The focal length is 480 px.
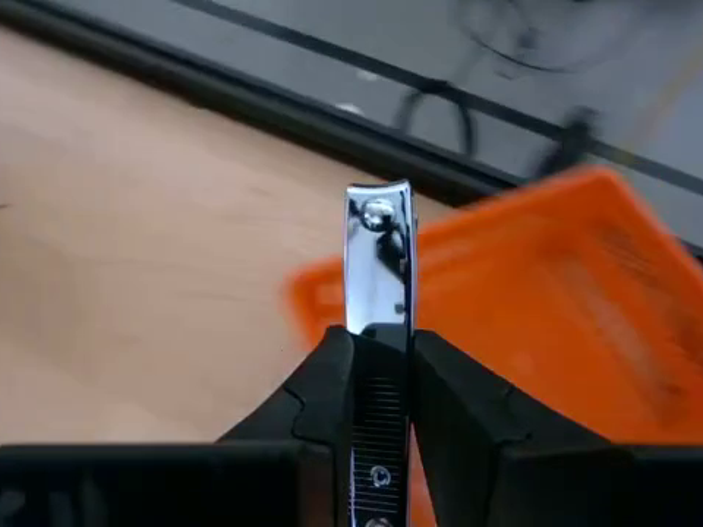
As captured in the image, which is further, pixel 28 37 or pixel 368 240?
pixel 28 37

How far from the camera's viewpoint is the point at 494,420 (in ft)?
0.21

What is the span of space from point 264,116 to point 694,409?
9.51 inches

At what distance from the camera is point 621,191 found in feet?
0.66

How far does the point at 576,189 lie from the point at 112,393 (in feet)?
0.70

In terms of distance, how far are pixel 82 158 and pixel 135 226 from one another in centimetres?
5.5

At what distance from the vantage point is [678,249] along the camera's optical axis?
0.19m

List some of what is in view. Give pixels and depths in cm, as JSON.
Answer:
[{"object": "bin", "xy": [623, 306], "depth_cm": 21.2}, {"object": "short shiny silver clipper", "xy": [377, 256], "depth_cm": 9.5}]

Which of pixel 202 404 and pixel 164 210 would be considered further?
pixel 164 210

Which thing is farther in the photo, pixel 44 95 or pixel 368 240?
pixel 44 95

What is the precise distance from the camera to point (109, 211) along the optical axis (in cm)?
23.1

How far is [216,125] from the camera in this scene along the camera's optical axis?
0.27 meters

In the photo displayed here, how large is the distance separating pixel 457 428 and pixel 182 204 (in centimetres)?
20.3

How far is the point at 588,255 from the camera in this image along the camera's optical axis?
0.22 meters

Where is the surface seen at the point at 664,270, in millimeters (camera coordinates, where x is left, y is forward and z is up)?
(-125, 194, -3)

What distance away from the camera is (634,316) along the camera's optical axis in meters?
0.21

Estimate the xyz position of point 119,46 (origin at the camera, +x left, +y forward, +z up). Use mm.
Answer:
(135, 267, 126)

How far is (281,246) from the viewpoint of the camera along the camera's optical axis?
0.23 meters
